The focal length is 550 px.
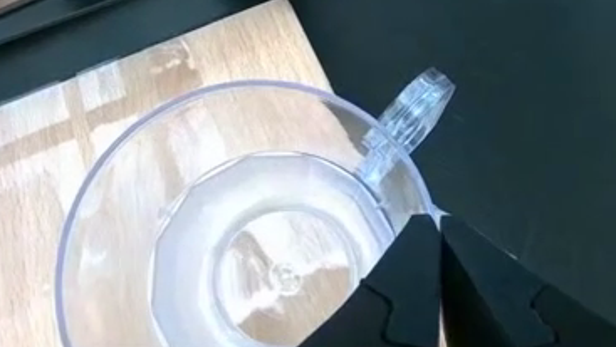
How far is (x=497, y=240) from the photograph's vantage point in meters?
0.325

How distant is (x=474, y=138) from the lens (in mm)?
354

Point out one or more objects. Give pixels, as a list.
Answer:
- handle (410, 118)
- glass cup (242, 245)

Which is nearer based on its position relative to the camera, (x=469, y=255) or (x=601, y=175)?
(x=469, y=255)

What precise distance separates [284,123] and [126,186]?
0.213ft

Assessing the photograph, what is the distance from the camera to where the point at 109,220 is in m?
0.217

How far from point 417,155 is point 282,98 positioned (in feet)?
0.510

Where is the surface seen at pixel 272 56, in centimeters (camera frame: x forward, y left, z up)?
(23.8, 1.4, 5.1)

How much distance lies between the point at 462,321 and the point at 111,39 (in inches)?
8.52

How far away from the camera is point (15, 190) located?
237 mm

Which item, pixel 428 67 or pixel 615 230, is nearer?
pixel 615 230

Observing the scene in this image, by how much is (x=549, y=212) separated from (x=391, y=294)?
0.950 ft

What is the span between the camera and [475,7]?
0.393 m

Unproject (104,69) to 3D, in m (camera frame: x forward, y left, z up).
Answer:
(0.252, 0.088, 0.046)

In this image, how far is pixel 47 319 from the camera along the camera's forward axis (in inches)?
8.36

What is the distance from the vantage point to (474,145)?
352mm

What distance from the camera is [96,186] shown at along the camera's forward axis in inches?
8.87

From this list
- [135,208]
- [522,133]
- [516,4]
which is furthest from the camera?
[516,4]
